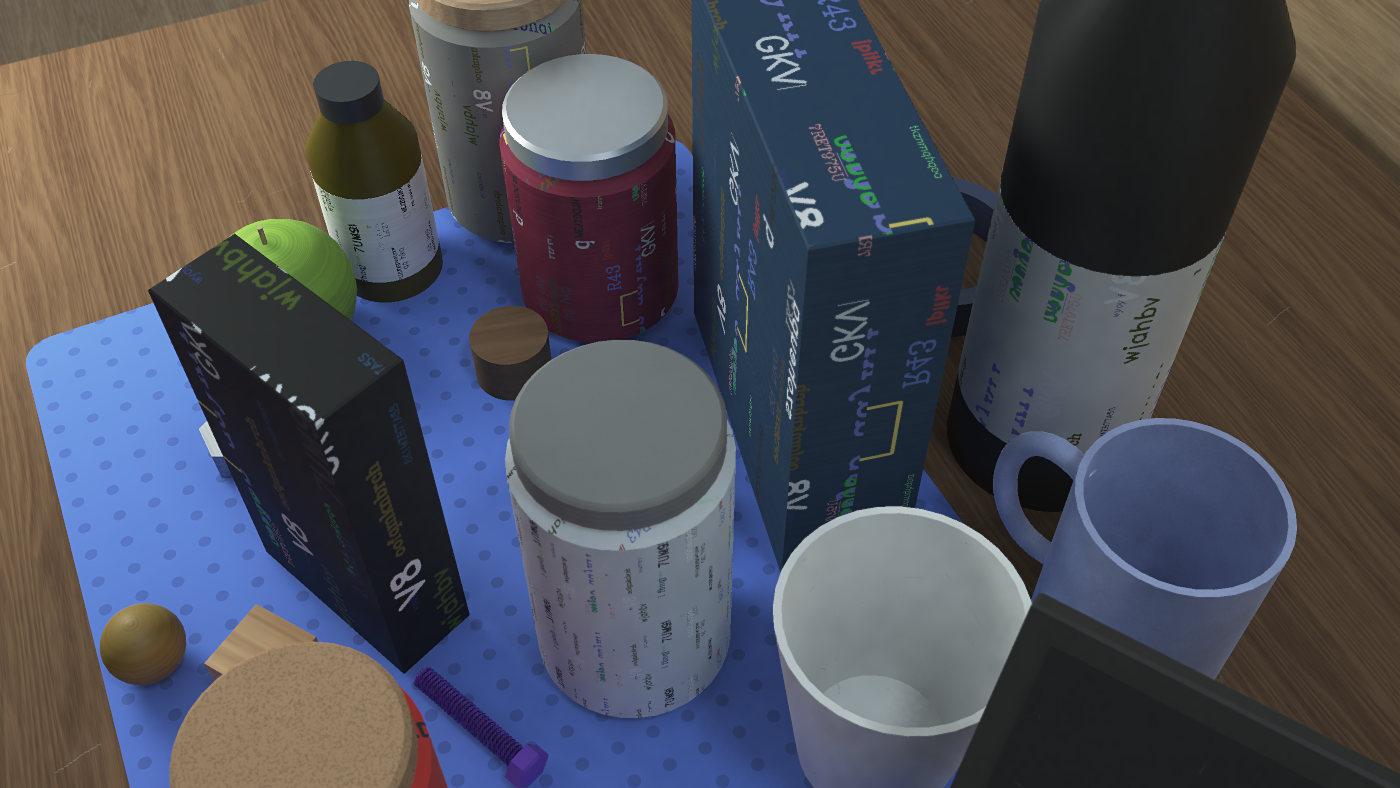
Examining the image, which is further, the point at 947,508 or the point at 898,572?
the point at 947,508

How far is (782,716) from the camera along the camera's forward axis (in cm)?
56.9

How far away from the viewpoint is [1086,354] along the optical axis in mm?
548

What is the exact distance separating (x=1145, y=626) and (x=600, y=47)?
1.671 feet

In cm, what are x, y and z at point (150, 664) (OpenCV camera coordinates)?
(-22.2, 10.9, 55.9)

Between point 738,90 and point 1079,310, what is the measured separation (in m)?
0.15

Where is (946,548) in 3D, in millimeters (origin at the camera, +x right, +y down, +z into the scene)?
(91, 57, 513)

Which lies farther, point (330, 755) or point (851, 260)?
point (851, 260)

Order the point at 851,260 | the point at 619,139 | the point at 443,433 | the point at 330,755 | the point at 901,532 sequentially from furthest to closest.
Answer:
1. the point at 443,433
2. the point at 619,139
3. the point at 901,532
4. the point at 851,260
5. the point at 330,755

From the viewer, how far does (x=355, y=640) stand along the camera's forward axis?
0.59m

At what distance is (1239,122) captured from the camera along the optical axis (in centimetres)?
46.1

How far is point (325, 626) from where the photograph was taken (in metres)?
0.60

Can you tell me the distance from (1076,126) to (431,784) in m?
0.30

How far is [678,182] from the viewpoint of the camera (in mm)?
773

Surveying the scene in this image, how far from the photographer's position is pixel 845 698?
1.870 feet

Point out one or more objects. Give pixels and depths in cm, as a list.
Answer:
- bolt (484,729): 55.3 cm
- mug (1161,526): 57.7 cm

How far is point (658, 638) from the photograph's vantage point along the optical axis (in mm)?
515

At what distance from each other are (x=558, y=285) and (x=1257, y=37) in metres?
0.33
